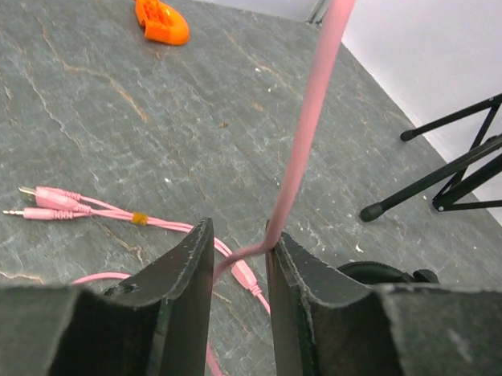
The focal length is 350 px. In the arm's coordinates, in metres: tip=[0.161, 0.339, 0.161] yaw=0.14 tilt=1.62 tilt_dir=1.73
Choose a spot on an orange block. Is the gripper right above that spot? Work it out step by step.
Orange block: at (163, 22)
Where the gripper would land: (154, 334)
Offset right in the image ~ -0.064 m, ignoring height (the point only appears right of the landing spot because of the viewpoint)
Offset up in the image ~ 0.399 m
Image right, in the arm's axes = (cos(yaw), sin(yaw)) = (cos(0.14), sin(0.14)) = (0.990, 0.140)
Image up, in the arm's axes = (-sin(yaw), cos(yaw)) = (-0.140, 0.990)
Move = offset right * image right + offset up * image up = -0.064 * (0.990, 0.140) + 0.399 * (-0.140, 0.990) = (-0.119, 0.386) m
Goal = tip + move = (0.161, 0.339) + (-0.119, 0.386) = (0.042, 0.725) m
Distance to move = sqrt((-0.119)**2 + 0.386**2) = 0.404 m
Lined up (within 0.02 m)? 0.404 >= 0.02, so no
